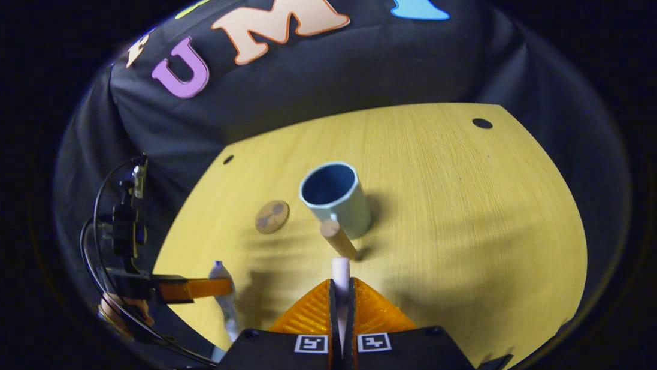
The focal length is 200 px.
In this photo, of the spot at (389, 59) and the white toothbrush at (340, 271), the more distant one is the spot at (389, 59).
In camera coordinates, the spot at (362, 276) has a depth of 9 inches.
The tube at (224, 301) has a depth from the camera of 8 inches.
Of the spot at (338, 163) and the spot at (229, 98), the lower depth value goes to the spot at (338, 163).
Relative to the camera, the spot at (303, 232) sits at a depth of 12 inches.
The photo places the spot at (339, 182) at a depth of 11 inches.
The camera is separated from the spot at (238, 285) by 11 inches.
